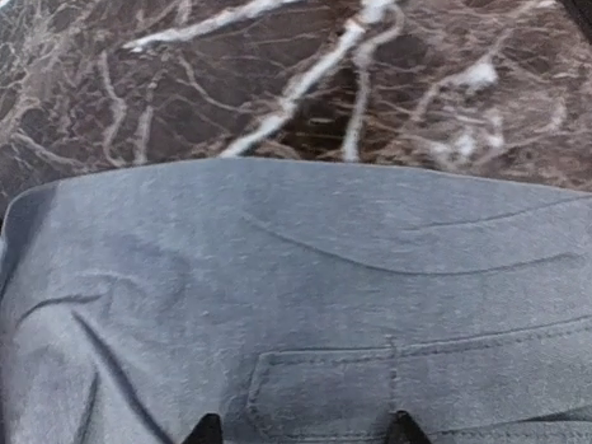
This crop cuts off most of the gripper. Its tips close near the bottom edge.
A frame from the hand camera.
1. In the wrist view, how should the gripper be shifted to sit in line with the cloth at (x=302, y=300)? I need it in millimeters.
left 1, up 27
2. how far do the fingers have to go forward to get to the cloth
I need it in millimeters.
17
